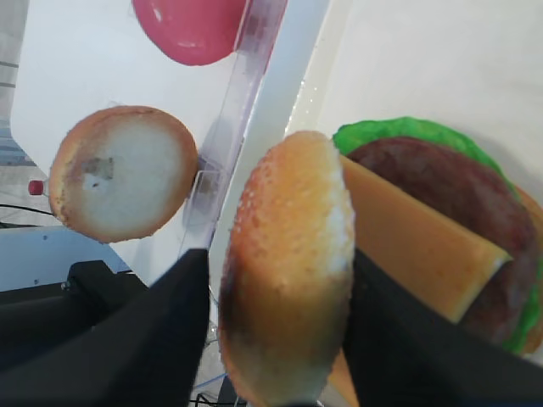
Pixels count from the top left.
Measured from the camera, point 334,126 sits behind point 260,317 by 137 mm.
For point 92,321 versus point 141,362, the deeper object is point 92,321.
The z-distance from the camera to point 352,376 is 106 mm.
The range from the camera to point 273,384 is 104 mm.
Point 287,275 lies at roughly 99 mm from the camera.
